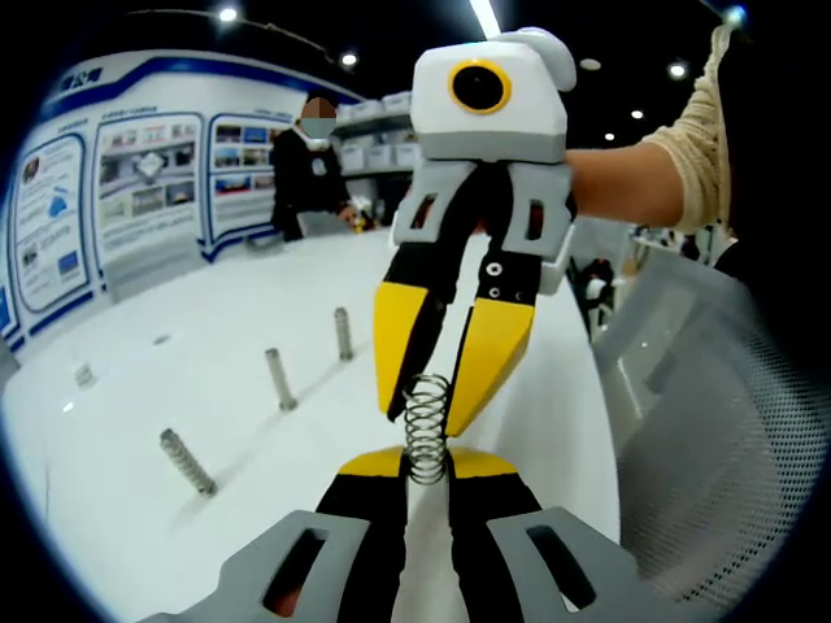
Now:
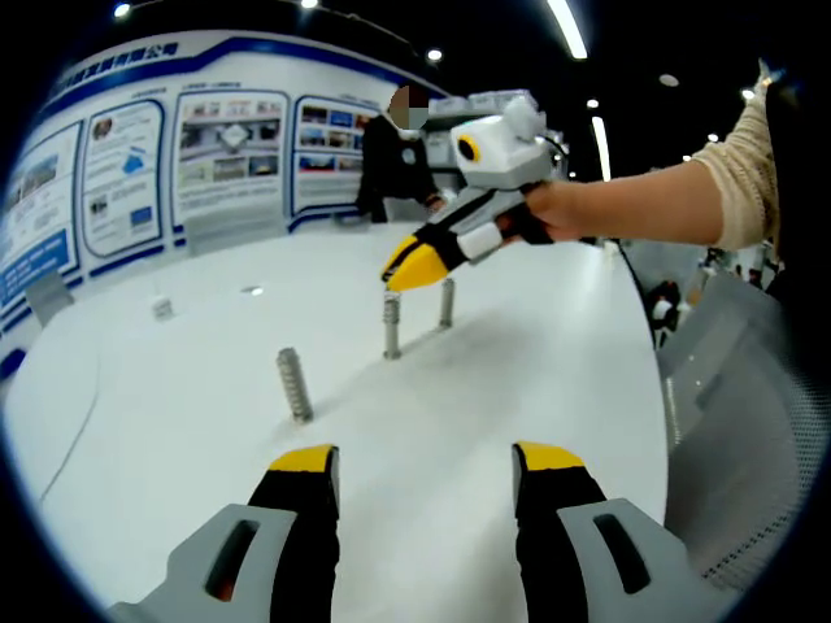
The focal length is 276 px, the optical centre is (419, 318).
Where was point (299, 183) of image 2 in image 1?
[216, 208]
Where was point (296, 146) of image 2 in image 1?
[211, 168]
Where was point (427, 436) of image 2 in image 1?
hidden
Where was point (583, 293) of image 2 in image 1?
hidden
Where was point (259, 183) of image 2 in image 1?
[177, 213]
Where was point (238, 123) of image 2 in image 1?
[153, 151]
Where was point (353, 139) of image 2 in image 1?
[268, 155]
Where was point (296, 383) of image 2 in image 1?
[186, 463]
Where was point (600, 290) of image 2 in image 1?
hidden
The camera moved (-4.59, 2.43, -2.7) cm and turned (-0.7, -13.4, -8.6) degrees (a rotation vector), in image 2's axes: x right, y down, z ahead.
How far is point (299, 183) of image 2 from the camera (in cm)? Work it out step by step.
Same point in image 1: (216, 208)
Lens distortion: too large to triangulate
Depth: about 193.8 cm
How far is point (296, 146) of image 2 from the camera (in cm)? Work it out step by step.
Same point in image 1: (211, 168)
Lens distortion: too large to triangulate
Depth: about 176.9 cm
